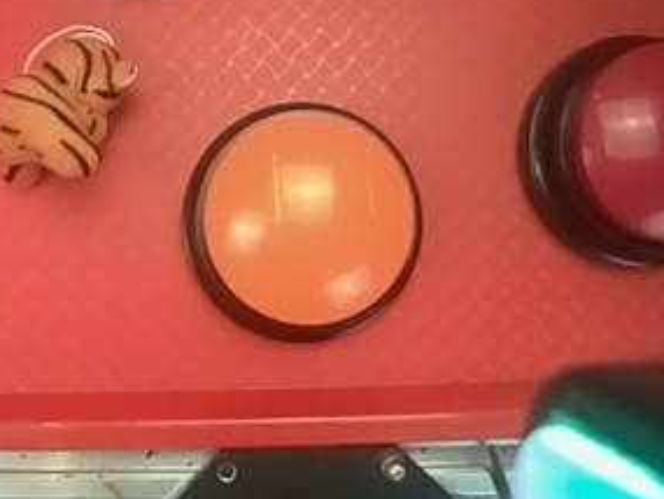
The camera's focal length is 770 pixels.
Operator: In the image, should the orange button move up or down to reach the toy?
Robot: up
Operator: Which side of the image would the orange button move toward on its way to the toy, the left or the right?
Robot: left
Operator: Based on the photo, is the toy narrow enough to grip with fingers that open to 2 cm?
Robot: no
